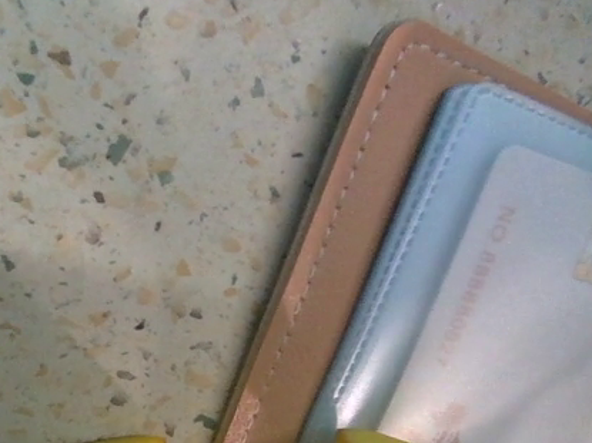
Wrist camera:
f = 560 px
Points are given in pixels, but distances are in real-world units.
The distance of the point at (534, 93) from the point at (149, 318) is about 71 mm.
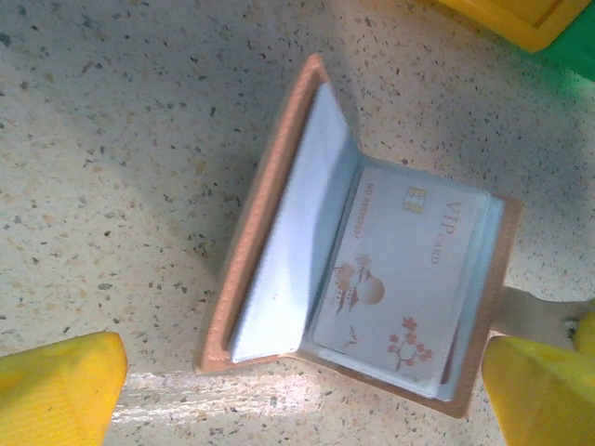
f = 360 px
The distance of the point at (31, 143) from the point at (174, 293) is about 75 mm.
